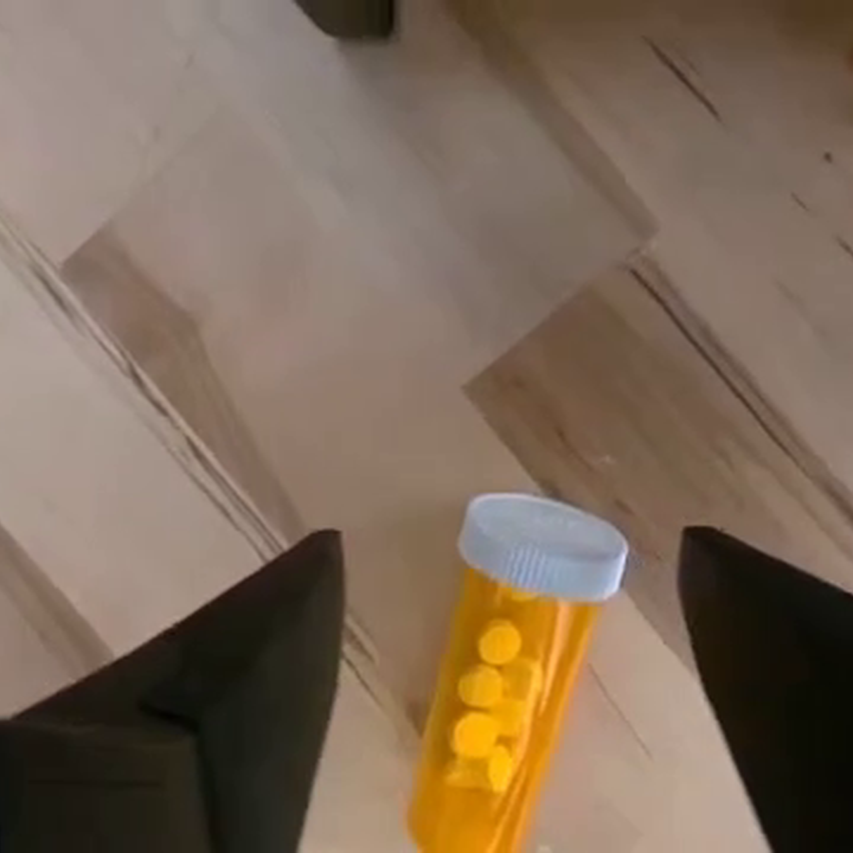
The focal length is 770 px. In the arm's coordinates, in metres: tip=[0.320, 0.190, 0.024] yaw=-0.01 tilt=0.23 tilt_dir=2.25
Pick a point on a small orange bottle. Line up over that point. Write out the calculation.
Small orange bottle: pixel (496, 676)
Spot straight below the gripper: (528, 534)
Offset right in the image ≈ -0.005 m
Offset up in the image ≈ -0.027 m
Image right, in the arm's axes = (cos(yaw), sin(yaw)) = (cos(-0.01), sin(-0.01)) = (1.000, -0.010)
Image up, in the arm's axes = (-sin(yaw), cos(yaw)) = (0.010, 1.000)
Move = offset right × image right + offset up × image up = -0.005 × (1.000, -0.010) + (-0.027) × (0.010, 1.000) = (-0.005, -0.027) m
Target = tip + move = (0.320, 0.190) + (-0.005, -0.027) = (0.315, 0.163) m
Distance to move = √((-0.005)² + (-0.027)²) = 0.027 m
Lined up already (within 0.02 m)? 0.027 ≥ 0.02, so no
